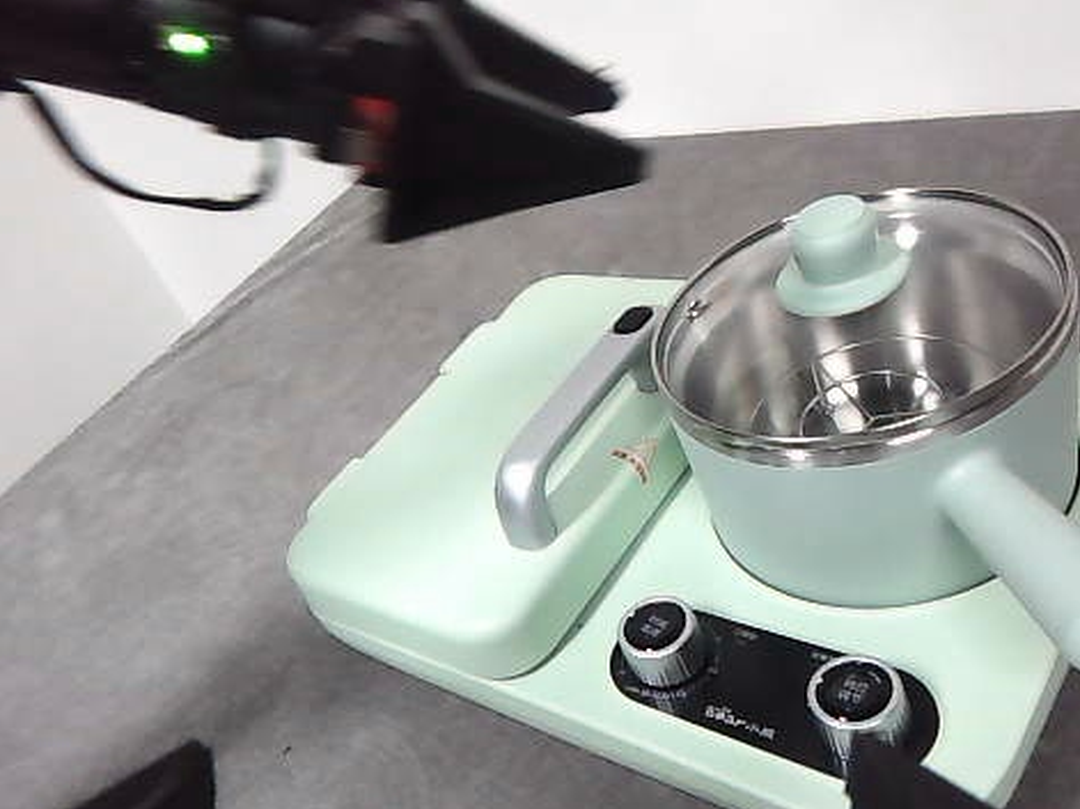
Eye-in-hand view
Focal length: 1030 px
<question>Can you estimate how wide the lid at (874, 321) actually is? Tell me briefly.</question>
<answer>A grasp on the lid at (874, 321) requires a jaw opening of about 0.093 metres.</answer>
